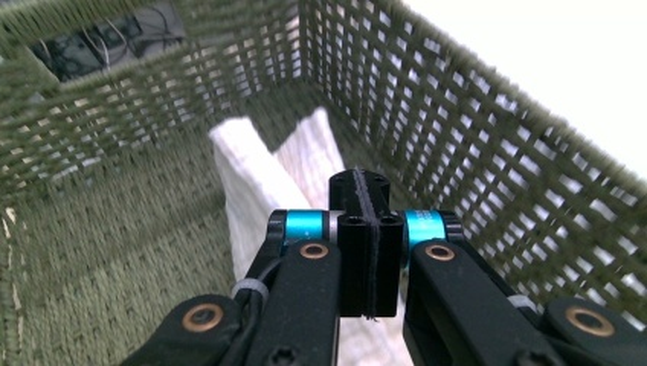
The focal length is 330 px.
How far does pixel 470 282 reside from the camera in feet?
0.205

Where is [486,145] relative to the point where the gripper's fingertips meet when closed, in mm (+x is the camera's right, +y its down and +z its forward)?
(64, -24, 36)

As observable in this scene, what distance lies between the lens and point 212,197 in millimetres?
230

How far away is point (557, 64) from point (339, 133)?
0.231 meters

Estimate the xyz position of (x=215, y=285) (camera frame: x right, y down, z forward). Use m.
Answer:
(-0.065, 0.062, 0.199)

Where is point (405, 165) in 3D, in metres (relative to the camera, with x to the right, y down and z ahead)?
(0.054, -0.012, 0.219)

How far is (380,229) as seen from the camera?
3.22 inches

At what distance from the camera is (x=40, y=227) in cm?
21.9

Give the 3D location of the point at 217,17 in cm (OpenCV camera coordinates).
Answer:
(-6.9, -10.8, 21.4)

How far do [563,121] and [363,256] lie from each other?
9.4cm

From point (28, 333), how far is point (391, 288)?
0.220m

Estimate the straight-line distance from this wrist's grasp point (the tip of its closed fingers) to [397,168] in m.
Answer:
0.126

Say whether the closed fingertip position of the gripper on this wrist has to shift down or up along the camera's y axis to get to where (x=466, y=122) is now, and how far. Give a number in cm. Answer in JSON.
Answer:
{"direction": "up", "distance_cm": 3.6}

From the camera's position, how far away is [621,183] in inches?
4.25

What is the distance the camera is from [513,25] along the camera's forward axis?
347 millimetres

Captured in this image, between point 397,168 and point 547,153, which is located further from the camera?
point 397,168

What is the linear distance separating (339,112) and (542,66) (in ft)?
0.685

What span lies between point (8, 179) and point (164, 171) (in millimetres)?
94

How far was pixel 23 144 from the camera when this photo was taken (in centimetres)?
20.5

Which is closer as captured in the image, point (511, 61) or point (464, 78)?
point (464, 78)

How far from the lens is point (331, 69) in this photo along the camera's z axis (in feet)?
0.811

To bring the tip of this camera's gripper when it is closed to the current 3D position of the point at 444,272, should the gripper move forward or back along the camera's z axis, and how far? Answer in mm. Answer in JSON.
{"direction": "back", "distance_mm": 48}

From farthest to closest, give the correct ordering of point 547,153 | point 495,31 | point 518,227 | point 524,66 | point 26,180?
point 495,31, point 524,66, point 26,180, point 518,227, point 547,153

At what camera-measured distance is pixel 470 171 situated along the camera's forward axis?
16.7cm

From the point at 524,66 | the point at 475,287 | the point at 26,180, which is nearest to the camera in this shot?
the point at 475,287

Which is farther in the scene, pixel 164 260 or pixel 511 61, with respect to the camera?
pixel 511 61

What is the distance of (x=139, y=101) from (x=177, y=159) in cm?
4.7
